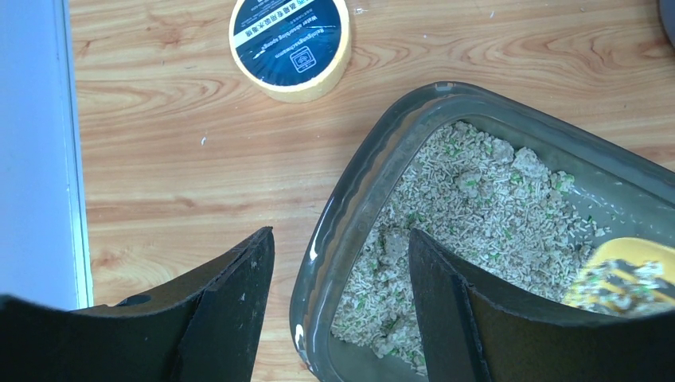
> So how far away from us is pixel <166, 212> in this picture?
34.3cm
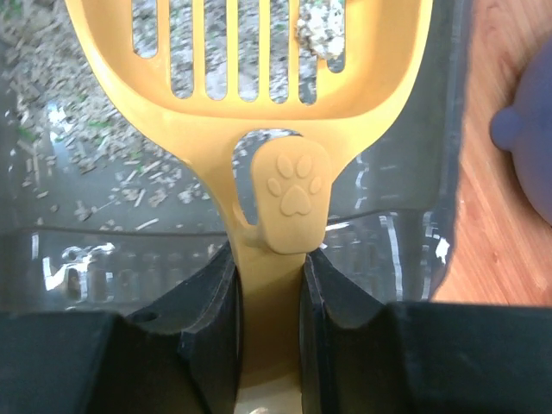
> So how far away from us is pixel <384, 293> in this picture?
19.4cm
